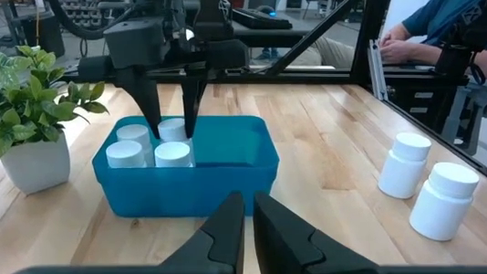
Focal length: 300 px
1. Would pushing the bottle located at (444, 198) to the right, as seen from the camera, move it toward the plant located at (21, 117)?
no
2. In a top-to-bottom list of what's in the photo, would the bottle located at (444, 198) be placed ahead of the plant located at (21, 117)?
no
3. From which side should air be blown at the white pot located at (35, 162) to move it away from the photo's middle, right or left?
right
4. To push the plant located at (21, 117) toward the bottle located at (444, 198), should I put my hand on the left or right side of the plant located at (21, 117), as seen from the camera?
left
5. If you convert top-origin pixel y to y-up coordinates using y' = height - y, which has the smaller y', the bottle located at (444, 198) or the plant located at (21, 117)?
the bottle
